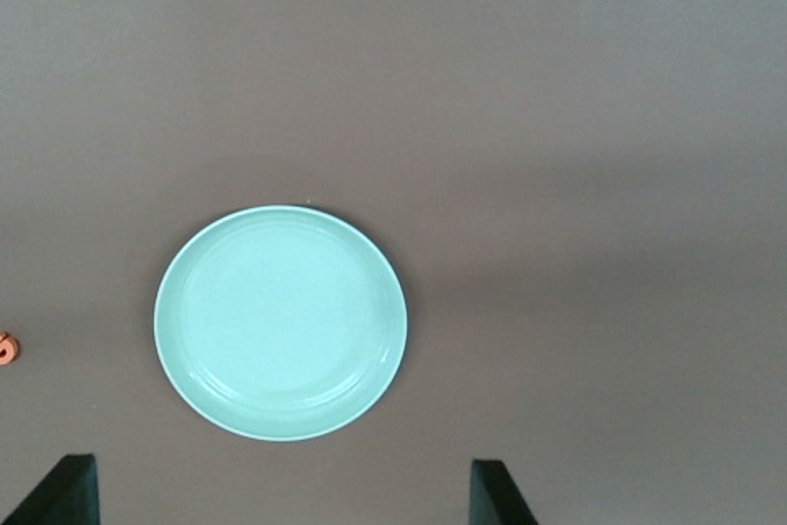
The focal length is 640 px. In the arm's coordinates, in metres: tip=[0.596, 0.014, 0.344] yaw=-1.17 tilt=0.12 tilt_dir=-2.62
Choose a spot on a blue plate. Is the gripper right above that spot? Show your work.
Blue plate: pixel (282, 317)
Where the gripper would land: (307, 220)
Offset right in the image: about -0.020 m
Offset up in the image: about -0.081 m
Image right, in the arm's axes = (cos(yaw), sin(yaw)) = (cos(-1.17), sin(-1.17)) = (0.390, -0.921)
Image up, in the arm's axes = (-sin(yaw), cos(yaw)) = (0.921, 0.390)
Move = offset right * image right + offset up * image up = -0.020 * (0.390, -0.921) + (-0.081) * (0.921, 0.390) = (-0.082, -0.013) m
New position = tip + move = (0.596, 0.014) + (-0.082, -0.013) = (0.514, 0.001) m
Distance to move = sqrt((-0.082)^2 + (-0.013)^2) = 0.083 m
Lined up (within 0.02 m)? 0.083 >= 0.02, so no
